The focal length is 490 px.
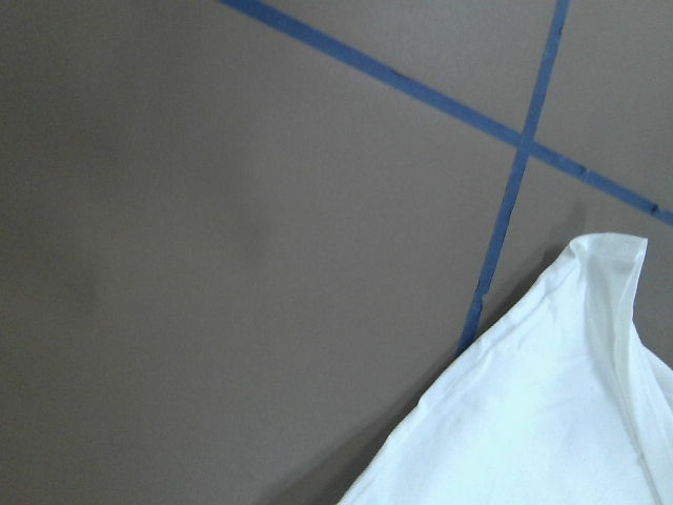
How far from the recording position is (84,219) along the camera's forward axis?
21.7cm

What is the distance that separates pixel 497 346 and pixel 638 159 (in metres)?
0.172

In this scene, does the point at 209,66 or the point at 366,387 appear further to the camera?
the point at 366,387

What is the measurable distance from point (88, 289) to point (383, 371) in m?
0.157

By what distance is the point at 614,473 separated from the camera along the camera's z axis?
34.2 cm

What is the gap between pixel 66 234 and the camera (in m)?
0.215

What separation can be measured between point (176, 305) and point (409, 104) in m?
0.164

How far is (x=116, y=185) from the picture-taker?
0.725ft

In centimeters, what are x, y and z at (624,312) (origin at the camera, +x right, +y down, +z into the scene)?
(19.0, 3.8, 32.4)

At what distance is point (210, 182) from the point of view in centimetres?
23.6

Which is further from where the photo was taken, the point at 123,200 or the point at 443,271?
the point at 443,271

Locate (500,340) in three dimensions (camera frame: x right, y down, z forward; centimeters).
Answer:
(9.9, 5.2, 29.7)

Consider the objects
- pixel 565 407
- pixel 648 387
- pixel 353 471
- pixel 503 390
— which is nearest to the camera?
pixel 353 471

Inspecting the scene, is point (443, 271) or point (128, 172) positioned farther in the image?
point (443, 271)

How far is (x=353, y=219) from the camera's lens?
26.4cm

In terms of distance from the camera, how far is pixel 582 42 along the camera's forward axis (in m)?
0.317

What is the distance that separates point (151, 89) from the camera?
225 millimetres

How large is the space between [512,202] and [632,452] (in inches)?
8.15

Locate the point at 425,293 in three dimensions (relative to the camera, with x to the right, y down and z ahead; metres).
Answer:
(0.051, 0.022, 0.283)

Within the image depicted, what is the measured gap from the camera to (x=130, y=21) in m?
0.221

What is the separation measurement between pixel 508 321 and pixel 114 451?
0.741 feet

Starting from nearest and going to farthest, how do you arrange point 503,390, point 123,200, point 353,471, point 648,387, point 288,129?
1. point 123,200
2. point 288,129
3. point 353,471
4. point 503,390
5. point 648,387
